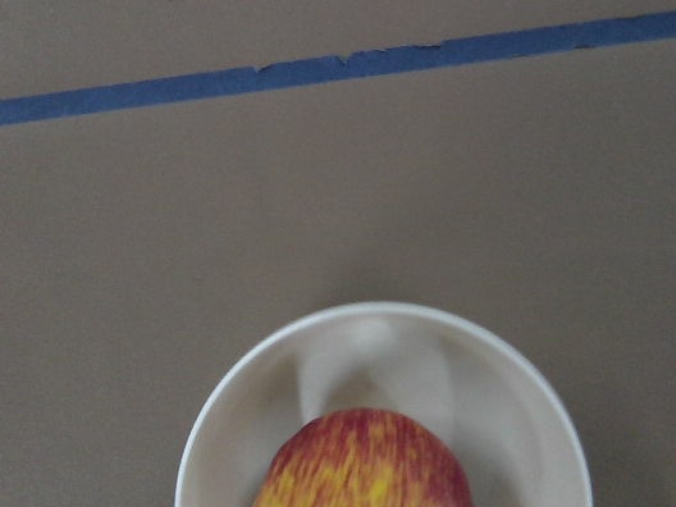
the point at column 556, row 185 depth (from camera) (centimeters): 21.7
the point at column 275, row 270–the point at column 556, row 185 distance (centimeters): 10.8
the point at column 165, row 361 z distance from camera (centimeters): 22.7
distance from camera to the point at column 298, row 144 (centimeters): 22.2
depth of the point at column 451, row 434 (centimeters): 21.3
measured depth of the point at column 185, row 233 (centimeters): 22.6
the point at column 275, row 270 depth value (centimeters): 22.4
distance the point at column 165, row 361 to the point at column 451, row 434 (centimeters): 10.9
